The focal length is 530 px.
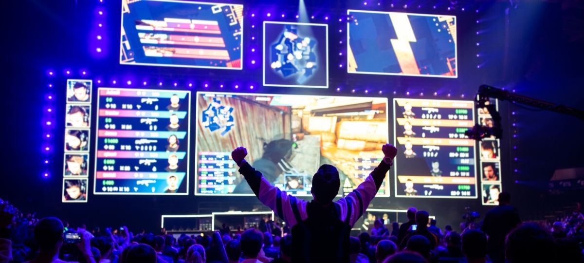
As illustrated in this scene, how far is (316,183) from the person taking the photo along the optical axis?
3.20m

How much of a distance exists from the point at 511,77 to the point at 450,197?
186 inches

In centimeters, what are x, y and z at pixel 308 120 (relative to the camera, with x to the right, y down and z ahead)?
(51, -35, 1600)

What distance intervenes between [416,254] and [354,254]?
12.3 feet

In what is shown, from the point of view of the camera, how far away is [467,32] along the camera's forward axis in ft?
58.7

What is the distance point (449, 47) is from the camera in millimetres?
17188

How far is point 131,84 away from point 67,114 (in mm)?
1930

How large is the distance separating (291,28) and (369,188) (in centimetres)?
1360

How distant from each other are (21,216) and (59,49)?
4.96 meters

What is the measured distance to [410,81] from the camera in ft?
56.7

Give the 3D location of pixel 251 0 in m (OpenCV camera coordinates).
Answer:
(-1.27, -4.16, 16.72)

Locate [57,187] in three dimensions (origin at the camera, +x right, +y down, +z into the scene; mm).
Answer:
(-6667, 1582, 14977)

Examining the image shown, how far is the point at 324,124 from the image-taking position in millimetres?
16031

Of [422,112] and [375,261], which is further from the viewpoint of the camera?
[422,112]

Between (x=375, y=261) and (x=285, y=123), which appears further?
(x=285, y=123)

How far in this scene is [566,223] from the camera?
1455 cm

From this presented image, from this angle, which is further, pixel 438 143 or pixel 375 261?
pixel 438 143

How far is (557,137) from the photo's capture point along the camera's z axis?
54.6 feet

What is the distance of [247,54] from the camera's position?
16.4 meters

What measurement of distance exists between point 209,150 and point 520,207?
1016 centimetres

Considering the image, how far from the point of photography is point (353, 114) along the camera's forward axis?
1622 cm
